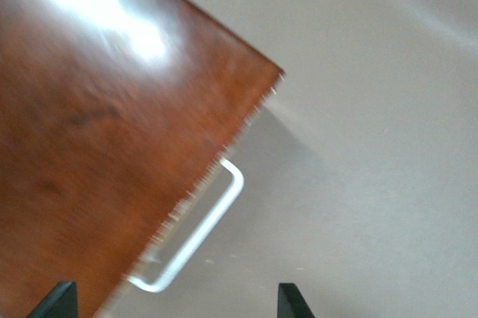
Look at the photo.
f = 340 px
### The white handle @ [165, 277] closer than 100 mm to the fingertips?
no

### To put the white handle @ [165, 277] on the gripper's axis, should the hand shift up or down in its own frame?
down

